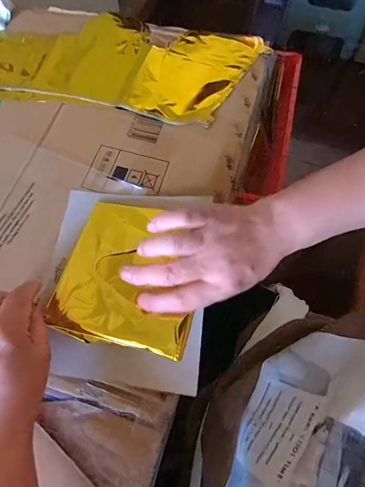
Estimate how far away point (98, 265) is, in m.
0.31
